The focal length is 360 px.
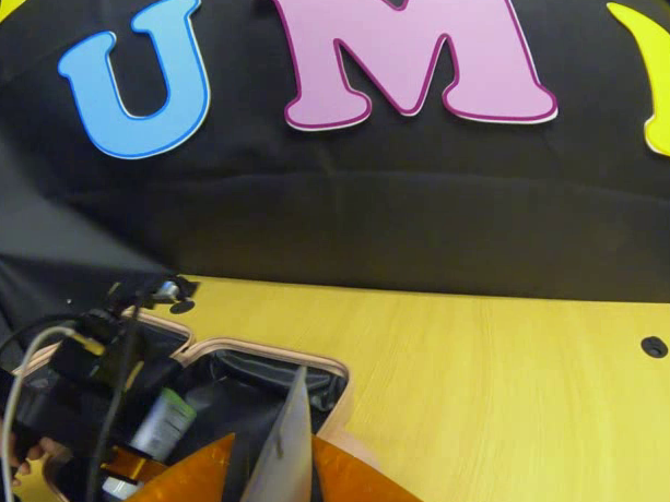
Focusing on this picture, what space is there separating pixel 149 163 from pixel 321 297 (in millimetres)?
423

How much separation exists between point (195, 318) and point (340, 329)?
29.3cm

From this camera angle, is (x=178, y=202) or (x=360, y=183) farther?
(x=178, y=202)

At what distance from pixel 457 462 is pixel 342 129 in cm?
47.7

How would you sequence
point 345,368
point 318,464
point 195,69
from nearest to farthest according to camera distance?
point 318,464 < point 345,368 < point 195,69

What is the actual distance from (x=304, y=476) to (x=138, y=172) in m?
0.614

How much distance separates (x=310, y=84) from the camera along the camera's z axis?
422 millimetres

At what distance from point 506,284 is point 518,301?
2.14 inches

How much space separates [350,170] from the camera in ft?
1.597

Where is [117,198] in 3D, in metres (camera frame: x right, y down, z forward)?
(-0.409, -0.127, 0.570)

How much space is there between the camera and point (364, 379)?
43.5cm

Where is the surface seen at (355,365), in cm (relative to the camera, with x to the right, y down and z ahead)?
(3.3, 17.9, 46.4)

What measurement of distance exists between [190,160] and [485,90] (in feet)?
1.513

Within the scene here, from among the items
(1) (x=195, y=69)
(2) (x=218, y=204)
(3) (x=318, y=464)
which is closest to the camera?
(3) (x=318, y=464)

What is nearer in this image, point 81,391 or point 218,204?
point 81,391

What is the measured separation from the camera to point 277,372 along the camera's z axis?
395 mm

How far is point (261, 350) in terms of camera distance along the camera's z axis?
408 millimetres

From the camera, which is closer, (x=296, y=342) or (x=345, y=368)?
(x=345, y=368)

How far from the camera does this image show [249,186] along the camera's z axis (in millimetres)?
537

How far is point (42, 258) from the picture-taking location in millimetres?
587

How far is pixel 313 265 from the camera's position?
0.620 meters

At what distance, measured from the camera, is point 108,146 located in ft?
1.618

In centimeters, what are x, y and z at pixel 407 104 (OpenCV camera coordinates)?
(10.1, -21.5, 41.1)
